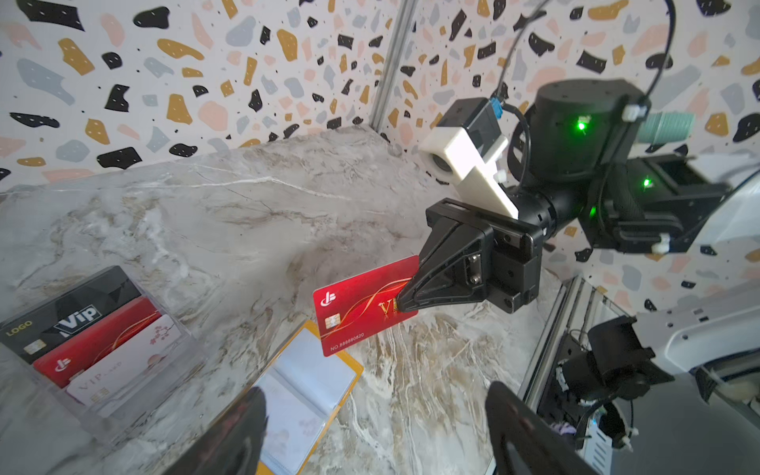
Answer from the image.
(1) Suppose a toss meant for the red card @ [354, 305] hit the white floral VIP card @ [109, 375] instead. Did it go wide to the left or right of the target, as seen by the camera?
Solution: Left.
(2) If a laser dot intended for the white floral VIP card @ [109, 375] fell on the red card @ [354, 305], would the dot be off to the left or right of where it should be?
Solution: Right.
